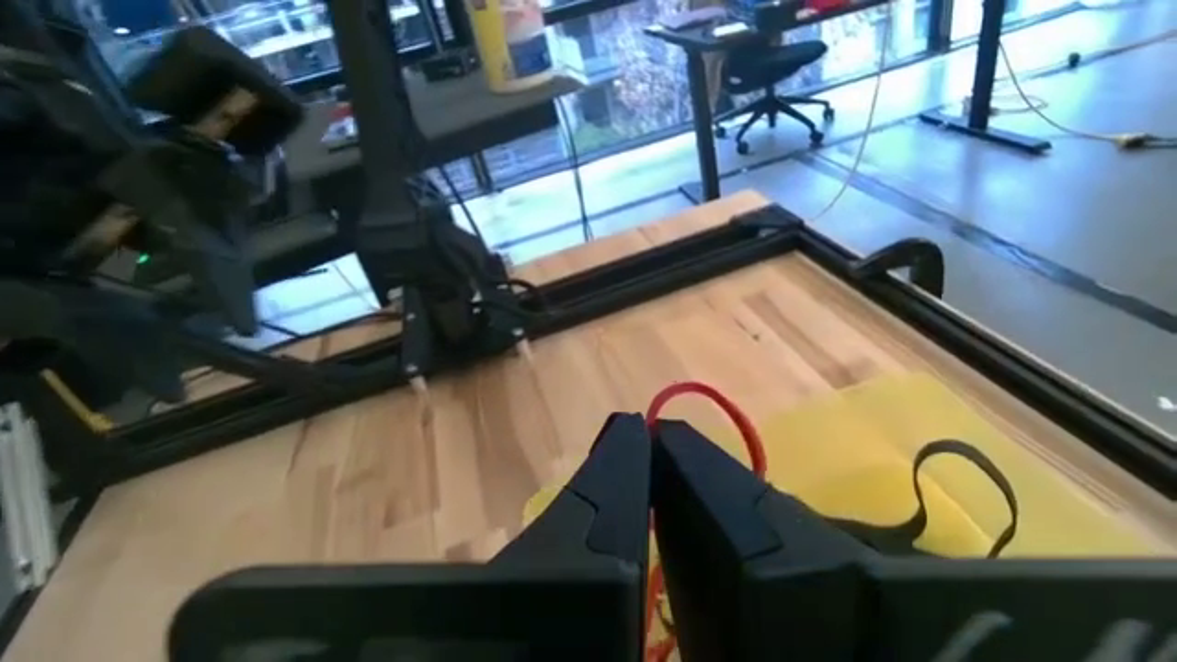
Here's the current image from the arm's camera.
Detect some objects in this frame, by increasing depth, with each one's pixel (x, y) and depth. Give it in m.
1. yellow cloth: [850, 453]; 0.399 m
2. yellow white container: [514, 54]; 0.909 m
3. black desk: [697, 41]; 2.159 m
4. black desk: [975, 124]; 2.906 m
5. black office chair: [764, 65]; 3.269 m

